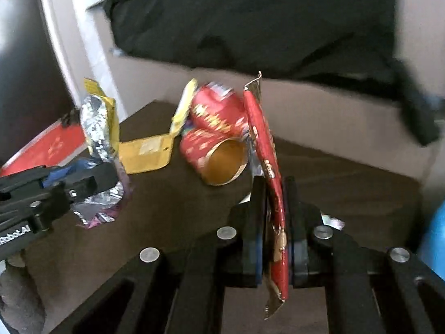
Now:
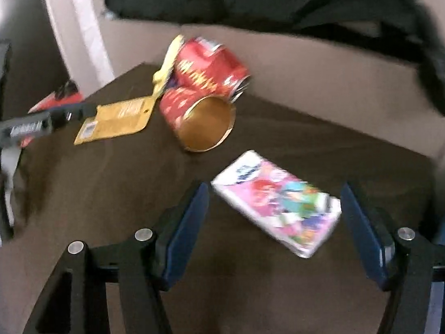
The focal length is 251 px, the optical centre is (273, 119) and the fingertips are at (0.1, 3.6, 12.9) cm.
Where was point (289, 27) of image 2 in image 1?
[291, 75]
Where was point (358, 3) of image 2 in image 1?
[348, 56]
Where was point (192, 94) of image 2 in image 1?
[210, 136]
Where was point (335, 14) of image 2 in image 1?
[329, 65]
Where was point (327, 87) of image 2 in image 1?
[325, 125]
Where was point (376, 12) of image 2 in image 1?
[361, 64]
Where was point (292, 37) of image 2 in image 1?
[293, 83]
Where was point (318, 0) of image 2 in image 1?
[315, 54]
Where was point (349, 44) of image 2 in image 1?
[341, 88]
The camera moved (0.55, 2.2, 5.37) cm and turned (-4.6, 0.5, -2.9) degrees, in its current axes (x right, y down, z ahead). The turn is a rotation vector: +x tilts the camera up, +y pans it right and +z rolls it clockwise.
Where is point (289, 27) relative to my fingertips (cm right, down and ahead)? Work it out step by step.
Match in image 1: (291, 75)
Lens distortion: too large to triangulate
Depth by eye ≈ 27.7 cm
Right of the camera ≈ 1.9 cm
Down from the camera ≈ -10.7 cm
Offset = (right, down, depth) − fingertips = (1.9, -10.7, 27.7) − (0.1, 3.6, 12.9) = (1.8, -14.3, 14.8) cm
Would the fingertips close on that exact spot? no
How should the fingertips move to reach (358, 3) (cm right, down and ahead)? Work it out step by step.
Match in image 1: (348, 56)
Lens distortion: too large to triangulate
Depth by eye ≈ 20.7 cm
Right of the camera ≈ 8.0 cm
Down from the camera ≈ -10.9 cm
Offset = (right, down, depth) − fingertips = (8.0, -10.9, 20.7) − (0.1, 3.6, 12.9) = (7.9, -14.5, 7.8) cm
Would the fingertips close on that exact spot? no
